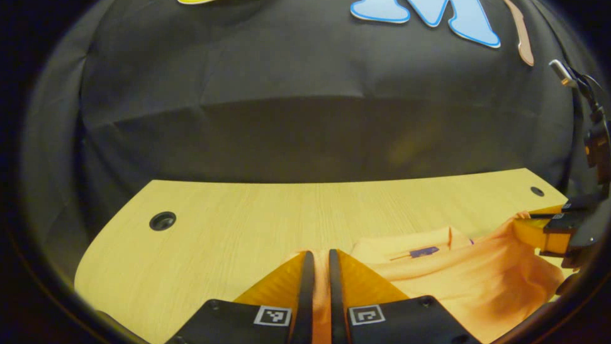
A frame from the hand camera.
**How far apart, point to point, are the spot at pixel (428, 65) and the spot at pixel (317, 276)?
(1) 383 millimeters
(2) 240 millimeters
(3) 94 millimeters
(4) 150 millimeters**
1

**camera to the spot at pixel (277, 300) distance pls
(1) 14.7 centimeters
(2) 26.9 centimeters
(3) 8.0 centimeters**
3

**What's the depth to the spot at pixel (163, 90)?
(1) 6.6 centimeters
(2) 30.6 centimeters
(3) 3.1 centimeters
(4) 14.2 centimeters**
2

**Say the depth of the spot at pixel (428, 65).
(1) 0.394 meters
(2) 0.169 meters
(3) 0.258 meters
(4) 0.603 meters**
3

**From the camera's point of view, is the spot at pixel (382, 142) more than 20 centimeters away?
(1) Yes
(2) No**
1

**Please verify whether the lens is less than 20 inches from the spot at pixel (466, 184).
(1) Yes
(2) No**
1

